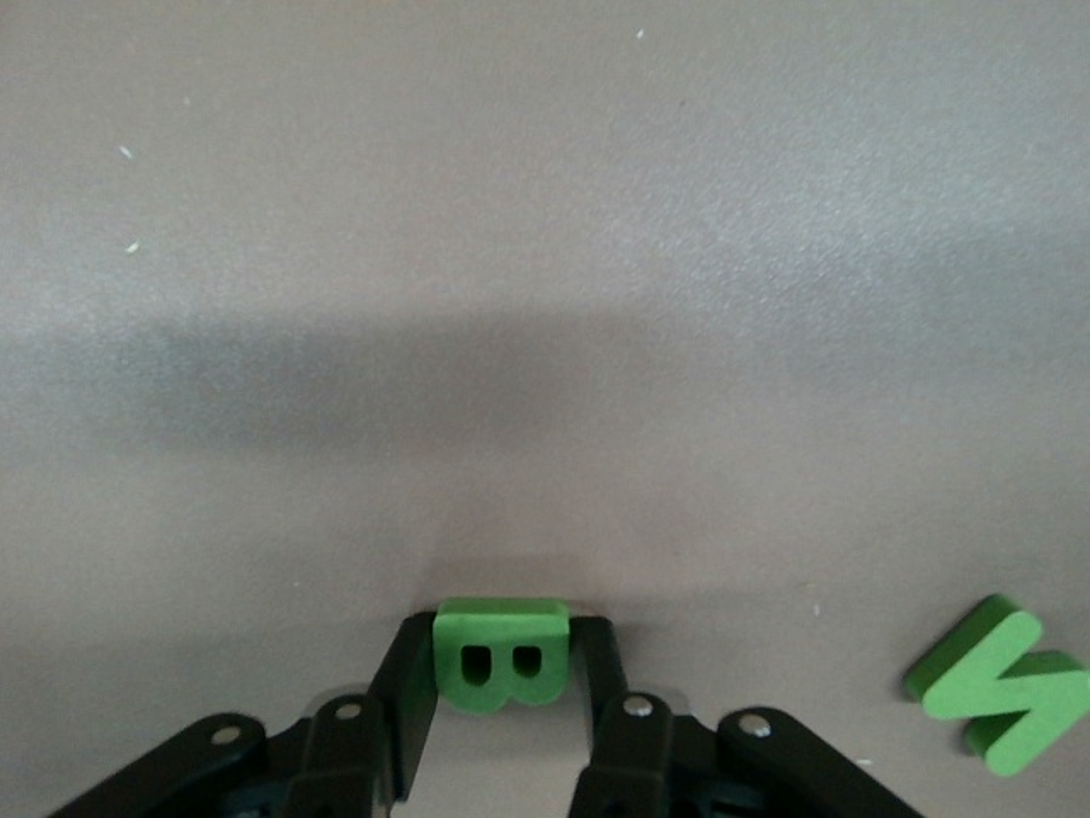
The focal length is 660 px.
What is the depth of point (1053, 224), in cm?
14.0
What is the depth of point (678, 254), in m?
0.144
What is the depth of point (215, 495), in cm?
15.5
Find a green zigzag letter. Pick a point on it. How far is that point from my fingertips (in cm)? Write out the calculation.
Where the fingertips would meet: at (505, 651), depth ≈ 16.4 cm
Green zigzag letter: at (1002, 687), depth ≈ 14.7 cm
Forward = object depth - fingertip depth = 14.7 - 16.4 = -1.7 cm
Right of the fingertips ≈ 11.3 cm
Down from the fingertips ≈ 0.3 cm
Total distance = √(forward² + right² + down²) = √((-1.7)² + 11.3² + 0.3²) = 11.4 cm
